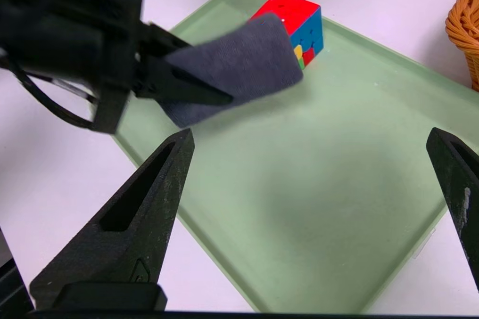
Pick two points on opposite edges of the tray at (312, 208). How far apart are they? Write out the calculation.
True span ≈ 27.3 cm
Opposite edges: (231, 281), (407, 58)
Span in the image = √((407 - 231)² + (281 - 58)²) = 284 px
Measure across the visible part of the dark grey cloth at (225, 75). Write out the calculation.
True span ≈ 5.4 cm
Opposite edges: (212, 41), (238, 105)
Span in the image = √((238 - 212)² + (105 - 41)²) = 69 px
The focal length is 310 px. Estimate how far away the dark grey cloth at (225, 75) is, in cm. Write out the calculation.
Distance = focal length × true span / span in the image = 310 × 5.4 / 69 = 24.3 cm
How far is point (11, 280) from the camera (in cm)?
40.6
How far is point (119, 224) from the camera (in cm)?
8.0
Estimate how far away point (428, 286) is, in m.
0.223
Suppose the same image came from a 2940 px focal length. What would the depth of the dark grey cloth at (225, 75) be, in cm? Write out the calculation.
Distance = focal length × true span / span in the image = 2940 × 5.4 / 69 = 230.1 cm
